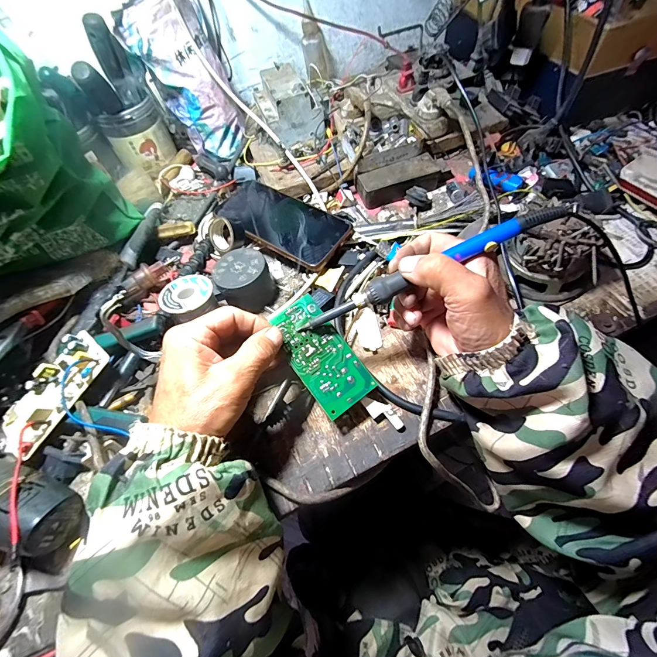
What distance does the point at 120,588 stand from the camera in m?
0.19

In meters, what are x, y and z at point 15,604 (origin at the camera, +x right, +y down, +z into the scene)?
(-0.238, 0.210, 0.256)

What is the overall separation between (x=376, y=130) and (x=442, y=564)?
60.8 cm

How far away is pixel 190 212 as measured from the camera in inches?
18.25

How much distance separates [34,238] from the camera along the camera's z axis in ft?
1.02

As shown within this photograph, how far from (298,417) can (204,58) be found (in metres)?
0.45

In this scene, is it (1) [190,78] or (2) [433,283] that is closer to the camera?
(2) [433,283]

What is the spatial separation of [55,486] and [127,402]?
8.4 centimetres

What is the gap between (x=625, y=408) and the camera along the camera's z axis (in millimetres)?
230

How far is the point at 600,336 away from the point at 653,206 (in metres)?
0.26

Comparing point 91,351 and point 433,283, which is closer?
point 433,283

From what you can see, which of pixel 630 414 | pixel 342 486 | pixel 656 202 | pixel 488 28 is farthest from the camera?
pixel 488 28

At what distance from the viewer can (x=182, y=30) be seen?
1.294ft

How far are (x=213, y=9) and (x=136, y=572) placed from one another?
62.9cm

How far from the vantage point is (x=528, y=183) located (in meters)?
0.43

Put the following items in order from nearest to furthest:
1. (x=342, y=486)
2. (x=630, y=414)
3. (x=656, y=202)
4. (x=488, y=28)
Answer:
(x=630, y=414), (x=342, y=486), (x=656, y=202), (x=488, y=28)

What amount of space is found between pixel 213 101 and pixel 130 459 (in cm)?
45.4

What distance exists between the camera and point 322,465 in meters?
0.29

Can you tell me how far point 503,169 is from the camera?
44.8cm

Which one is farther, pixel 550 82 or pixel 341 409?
pixel 550 82

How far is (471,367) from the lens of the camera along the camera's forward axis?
0.26 meters

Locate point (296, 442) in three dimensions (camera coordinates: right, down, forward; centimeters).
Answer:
(-2.9, 10.4, 30.4)

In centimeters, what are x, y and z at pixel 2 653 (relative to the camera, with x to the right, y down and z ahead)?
(-24.2, 24.1, 25.0)
